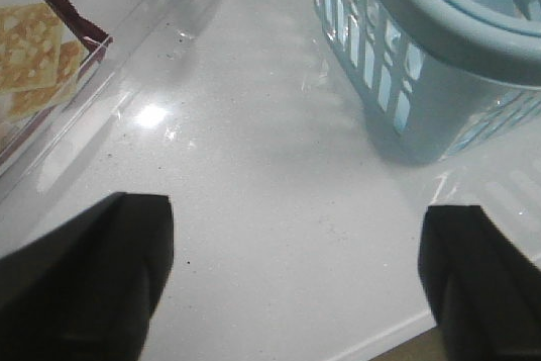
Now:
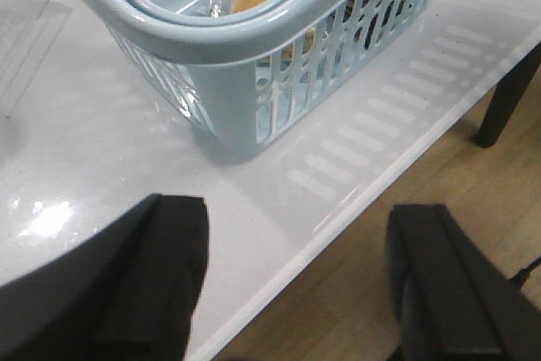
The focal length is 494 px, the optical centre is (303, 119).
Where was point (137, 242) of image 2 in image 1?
on the gripper
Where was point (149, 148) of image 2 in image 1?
[315, 118]
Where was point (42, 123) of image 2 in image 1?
[212, 58]
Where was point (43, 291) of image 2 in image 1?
on the gripper
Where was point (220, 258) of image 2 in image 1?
[367, 269]
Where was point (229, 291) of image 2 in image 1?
[369, 311]
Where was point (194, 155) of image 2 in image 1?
[360, 141]
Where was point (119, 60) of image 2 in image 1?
[302, 9]
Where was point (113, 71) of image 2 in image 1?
[294, 20]
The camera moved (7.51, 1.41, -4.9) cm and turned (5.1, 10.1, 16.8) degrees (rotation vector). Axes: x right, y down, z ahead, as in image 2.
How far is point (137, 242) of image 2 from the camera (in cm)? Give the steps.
Match in image 1: it moves with the camera, so can't triangulate
Estimated depth ≈ 9.5 cm
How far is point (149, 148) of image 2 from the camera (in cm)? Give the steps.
Match in image 1: (315, 118)
Lens distortion: small
Corrected for the turn = (315, 118) rotated by (-5.1, -10.1, -16.8) degrees = (234, 171)
Shift in x = 234 - 149 = 85 px
Pixels from centre = 234 - 303 = -69 px
Depth = (focal length * move right - pixels from centre * move ahead) / shift = (494 * 7.51 - (-69) * (-4.9)) / 85 = (3709.94 - 338.1) / 85 = 3371.84 / 85 = 39.7 cm
